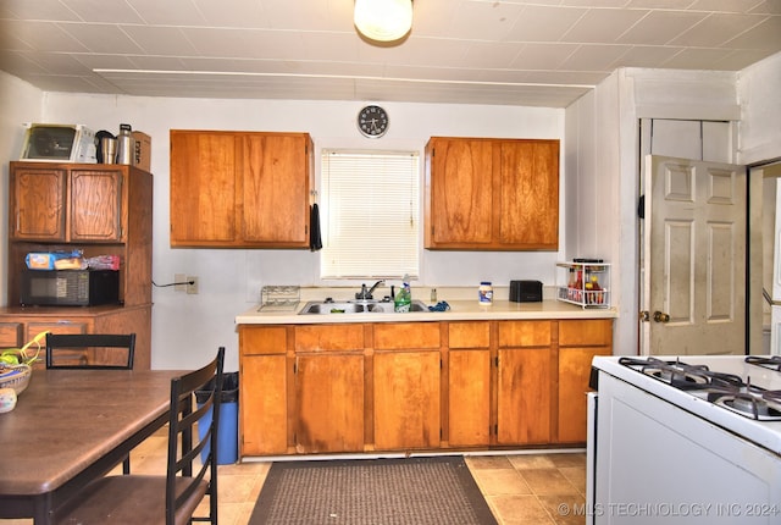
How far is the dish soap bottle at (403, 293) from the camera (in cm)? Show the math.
Endpoints: (404, 275), (404, 312)
Physical span ≈ 27.9 cm
Span in pixels = 312 − 275 = 37 px
Focal length ≈ 400 px
Distance from the camera = focal length × physical span / span in pixels = 400 × 27.9 / 37 = 301.6 cm
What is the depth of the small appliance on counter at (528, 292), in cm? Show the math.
Endpoints: (508, 291), (542, 291)
Physical span ≈ 27.3 cm
Span in pixels = 542 − 508 = 34 px
Distance from the camera = focal length × physical span / span in pixels = 400 × 27.3 / 34 = 321.2 cm
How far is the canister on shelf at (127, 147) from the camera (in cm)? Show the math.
Endpoints: (126, 123), (126, 165)
Physical span ≈ 30.2 cm
Span in pixels = 165 − 123 = 42 px
Distance from the camera = focal length × physical span / span in pixels = 400 × 30.2 / 42 = 287.6 cm
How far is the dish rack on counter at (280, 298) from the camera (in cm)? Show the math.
Endpoints: (260, 298), (300, 298)
Physical span ≈ 31.2 cm
Span in pixels = 300 − 260 = 40 px
Distance from the camera = focal length × physical span / span in pixels = 400 × 31.2 / 40 = 312.0 cm
